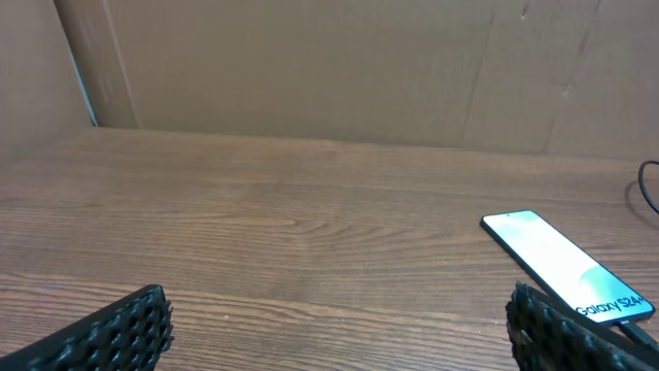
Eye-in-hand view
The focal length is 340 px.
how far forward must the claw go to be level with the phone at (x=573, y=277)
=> 18.0 centimeters
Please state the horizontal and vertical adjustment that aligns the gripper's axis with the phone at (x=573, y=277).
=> Right 23.6 centimeters and down 14.9 centimeters
